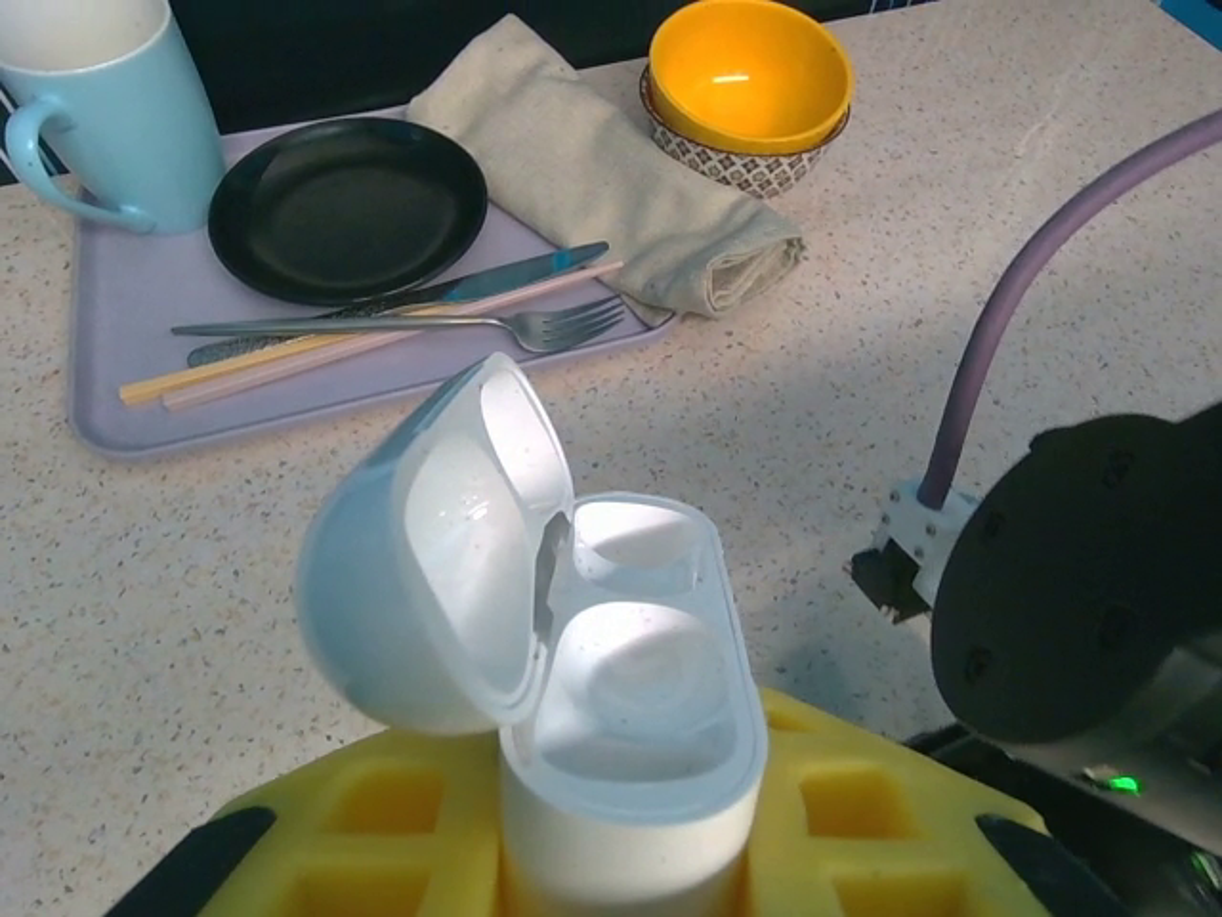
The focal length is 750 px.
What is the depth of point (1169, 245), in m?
0.46
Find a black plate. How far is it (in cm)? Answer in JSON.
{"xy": [346, 211], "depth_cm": 41.8}
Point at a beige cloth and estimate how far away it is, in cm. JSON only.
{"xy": [569, 167], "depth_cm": 42.6}
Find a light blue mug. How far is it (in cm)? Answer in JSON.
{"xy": [107, 86], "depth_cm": 33.4}
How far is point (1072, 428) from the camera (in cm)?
12.6
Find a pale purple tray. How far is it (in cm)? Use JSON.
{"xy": [142, 285], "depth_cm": 39.2}
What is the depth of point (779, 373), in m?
0.39
